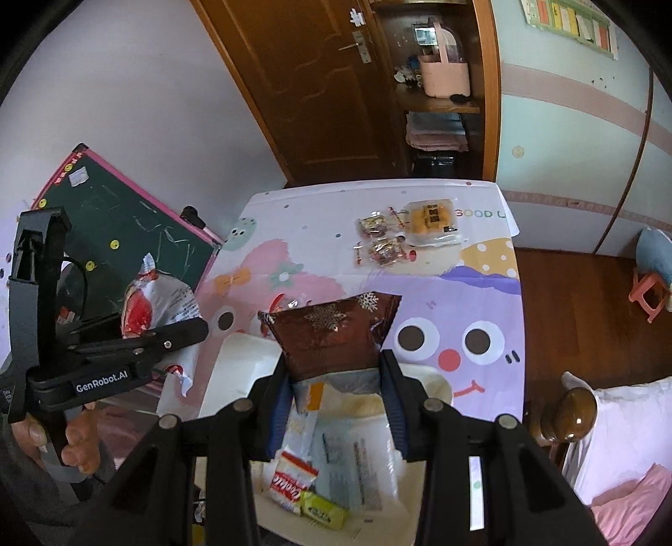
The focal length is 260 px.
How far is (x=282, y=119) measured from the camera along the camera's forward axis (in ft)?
4.40

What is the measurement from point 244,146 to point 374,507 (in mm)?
1676

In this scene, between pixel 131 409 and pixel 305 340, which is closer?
pixel 305 340

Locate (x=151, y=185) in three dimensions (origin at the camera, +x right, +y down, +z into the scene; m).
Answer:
(-0.778, -0.437, 0.809)

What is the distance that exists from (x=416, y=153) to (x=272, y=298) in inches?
38.91

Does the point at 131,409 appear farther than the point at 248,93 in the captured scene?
No

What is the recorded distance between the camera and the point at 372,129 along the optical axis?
128.4cm

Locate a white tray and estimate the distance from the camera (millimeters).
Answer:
(248, 357), 390 millimeters

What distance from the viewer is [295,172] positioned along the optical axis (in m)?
1.73

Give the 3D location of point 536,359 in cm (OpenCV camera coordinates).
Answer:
(83.4, 29.2, 80.8)

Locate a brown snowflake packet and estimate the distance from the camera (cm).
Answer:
(336, 336), 11.1 cm

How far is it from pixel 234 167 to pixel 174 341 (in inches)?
56.41

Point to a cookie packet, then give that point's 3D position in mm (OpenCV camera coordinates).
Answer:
[294,483], at (-57, 264, 273)

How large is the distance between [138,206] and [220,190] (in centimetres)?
65.3

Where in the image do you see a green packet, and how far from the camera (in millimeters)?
(326, 510), 232 millimeters

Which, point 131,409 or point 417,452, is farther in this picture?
point 131,409

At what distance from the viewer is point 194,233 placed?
2.530 feet

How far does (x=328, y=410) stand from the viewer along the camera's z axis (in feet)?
1.03

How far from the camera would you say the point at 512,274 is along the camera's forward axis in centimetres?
35.6

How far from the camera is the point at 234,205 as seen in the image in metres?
1.33

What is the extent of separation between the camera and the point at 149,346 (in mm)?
123
